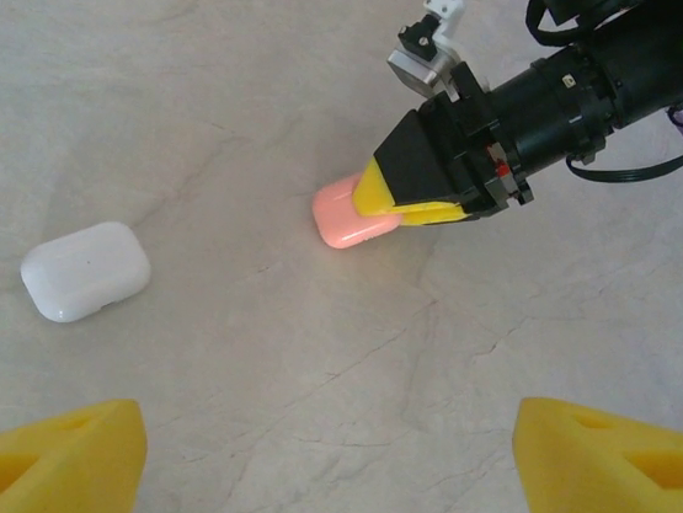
the surface at [180, 497] distance from the surface at [68, 180]:
19.2 cm.
further back: the surface at [249, 126] or the surface at [180, 497]:
The surface at [249, 126].
line length the surface at [193, 178] to the surface at [139, 183]:
3.5 cm.
lens-to-surface at [129, 461] distance:
8.9 cm.
